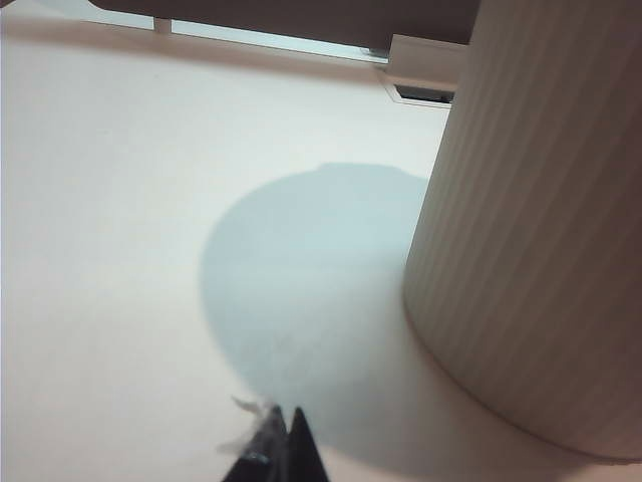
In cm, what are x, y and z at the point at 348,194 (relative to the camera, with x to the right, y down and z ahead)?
(1.6, -4.1, 39.2)

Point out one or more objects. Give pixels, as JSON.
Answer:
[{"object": "trash can", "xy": [542, 222]}]

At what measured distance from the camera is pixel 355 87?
0.597 meters

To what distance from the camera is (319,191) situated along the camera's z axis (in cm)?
38.7

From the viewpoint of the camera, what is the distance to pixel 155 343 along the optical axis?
0.796 ft

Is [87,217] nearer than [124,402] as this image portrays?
No

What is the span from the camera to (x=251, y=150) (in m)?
0.422

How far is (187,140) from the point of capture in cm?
41.5

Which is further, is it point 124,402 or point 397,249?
point 397,249

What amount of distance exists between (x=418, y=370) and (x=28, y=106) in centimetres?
40.7

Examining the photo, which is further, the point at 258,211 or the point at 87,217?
the point at 258,211

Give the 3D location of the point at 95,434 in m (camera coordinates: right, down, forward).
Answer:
(-0.103, 0.085, 0.202)

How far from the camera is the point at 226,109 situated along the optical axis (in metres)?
0.478

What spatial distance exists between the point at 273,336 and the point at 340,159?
229 millimetres

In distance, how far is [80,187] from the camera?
0.335 meters

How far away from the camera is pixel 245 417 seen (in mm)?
220

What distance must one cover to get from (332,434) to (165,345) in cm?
9.9

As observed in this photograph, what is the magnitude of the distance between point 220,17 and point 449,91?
33.7 cm
